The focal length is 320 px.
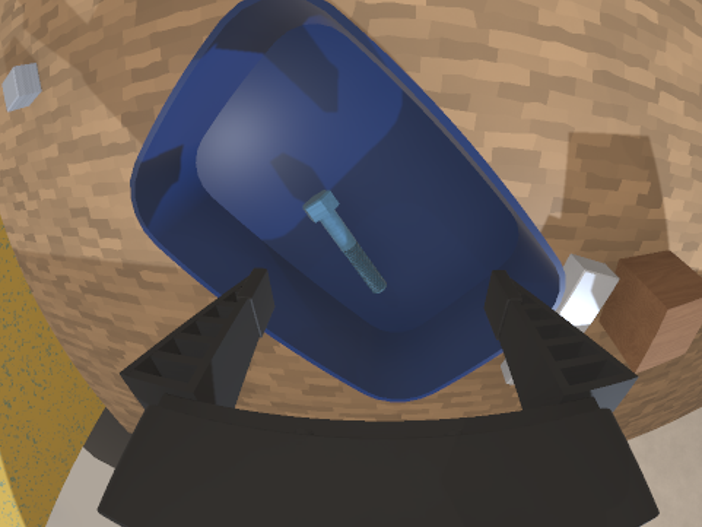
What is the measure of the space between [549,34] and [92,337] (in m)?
0.48

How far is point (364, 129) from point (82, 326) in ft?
1.20

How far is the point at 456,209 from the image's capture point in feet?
0.54

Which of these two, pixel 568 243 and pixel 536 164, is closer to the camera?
pixel 536 164

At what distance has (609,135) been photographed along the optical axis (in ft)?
0.43

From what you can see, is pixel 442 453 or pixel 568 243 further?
pixel 568 243

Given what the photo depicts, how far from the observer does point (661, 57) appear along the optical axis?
0.320ft

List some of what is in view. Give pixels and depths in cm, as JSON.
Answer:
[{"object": "bolt", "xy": [343, 238], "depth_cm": 16.7}, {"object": "bin", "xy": [388, 177], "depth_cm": 16.0}, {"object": "cube", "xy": [656, 308], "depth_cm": 13.4}]

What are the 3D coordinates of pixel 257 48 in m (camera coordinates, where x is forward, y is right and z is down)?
(0.118, -0.045, -0.095)

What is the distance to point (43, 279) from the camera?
24.7 cm

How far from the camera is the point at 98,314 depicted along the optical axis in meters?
0.26

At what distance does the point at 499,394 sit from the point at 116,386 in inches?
17.96

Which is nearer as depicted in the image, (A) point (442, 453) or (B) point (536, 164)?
(A) point (442, 453)

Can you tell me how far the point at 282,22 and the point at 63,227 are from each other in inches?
10.05

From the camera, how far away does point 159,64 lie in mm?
136

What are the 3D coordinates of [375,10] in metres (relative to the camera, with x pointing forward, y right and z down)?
(0.118, 0.009, -0.118)

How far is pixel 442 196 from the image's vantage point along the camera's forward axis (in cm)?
16.2

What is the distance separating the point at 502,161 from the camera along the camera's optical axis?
0.495 ft
